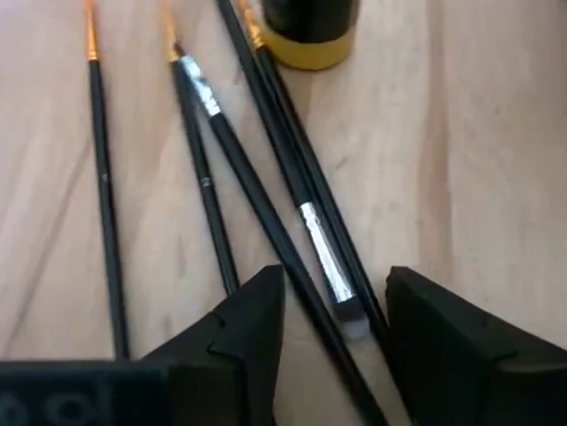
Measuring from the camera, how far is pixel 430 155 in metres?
0.119

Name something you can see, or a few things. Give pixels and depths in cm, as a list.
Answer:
- brushes [271,202]: 11.4 cm

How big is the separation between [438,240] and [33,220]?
4.68 inches

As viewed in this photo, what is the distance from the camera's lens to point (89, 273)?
111mm

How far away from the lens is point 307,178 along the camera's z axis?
116 millimetres

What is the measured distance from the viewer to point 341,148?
0.120 metres

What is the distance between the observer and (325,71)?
0.131m

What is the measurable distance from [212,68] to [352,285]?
87 millimetres

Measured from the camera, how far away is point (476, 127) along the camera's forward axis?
124mm

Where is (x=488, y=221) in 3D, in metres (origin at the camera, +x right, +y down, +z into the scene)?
(0.062, 0.003, 0.114)

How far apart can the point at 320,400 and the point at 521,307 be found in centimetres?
6.2

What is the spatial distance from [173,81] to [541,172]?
0.403ft

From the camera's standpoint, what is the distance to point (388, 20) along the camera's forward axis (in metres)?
0.138

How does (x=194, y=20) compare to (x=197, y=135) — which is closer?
(x=197, y=135)

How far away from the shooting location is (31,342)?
0.104 metres

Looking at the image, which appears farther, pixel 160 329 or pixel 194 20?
pixel 194 20

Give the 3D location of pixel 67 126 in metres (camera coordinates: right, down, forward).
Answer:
(-0.069, -0.028, 0.125)

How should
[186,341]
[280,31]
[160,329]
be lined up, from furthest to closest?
1. [280,31]
2. [160,329]
3. [186,341]
